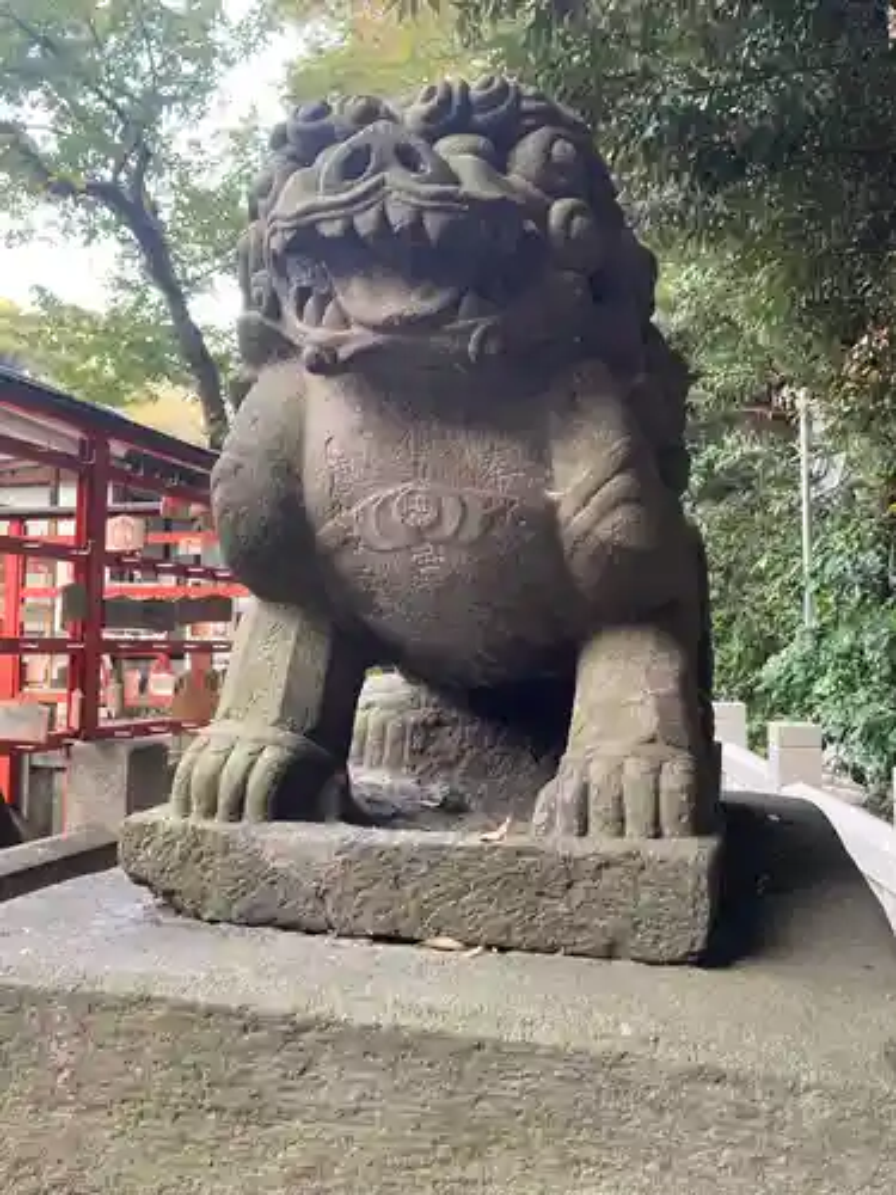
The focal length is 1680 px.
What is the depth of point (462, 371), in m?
2.302
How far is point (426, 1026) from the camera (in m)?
1.951
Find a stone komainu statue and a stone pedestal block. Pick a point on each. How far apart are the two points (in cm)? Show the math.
Stone komainu statue: pixel (459, 467), depth ≈ 235.1 cm
Stone pedestal block: pixel (436, 883), depth ≈ 215.5 cm
Offset across the image ≈ 55.0 cm
Depth offset = 235.1 − 215.5 = 19.6 cm
Total distance = √(offset across the image² + depth offset²) = √(55.0² + 19.6²) = 58.4 cm
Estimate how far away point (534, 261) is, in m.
2.285
